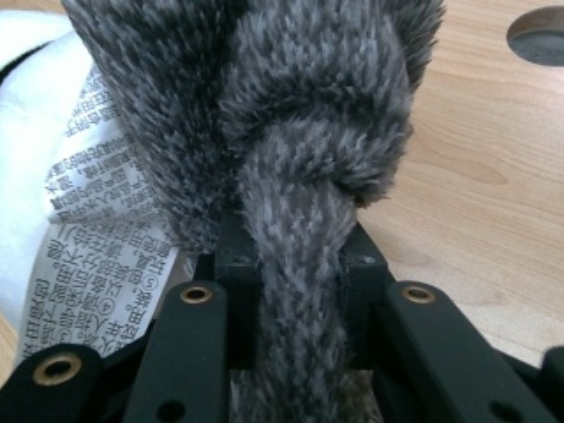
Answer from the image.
Operator: What's the camera's distance to point (418, 332), in centimetres? Tell me briefly.
Robot: Measured from the camera, point (418, 332) is 6.4 cm away.
Operator: Would point (397, 335) be more than 3 cm from the camera in this shot? Return a boolean.
Robot: true
Operator: Out of point (261, 143) and point (469, 224), which one is the farther away? Tell me briefly.
Robot: Of point (261, 143) and point (469, 224), the one with the larger depth is point (469, 224).
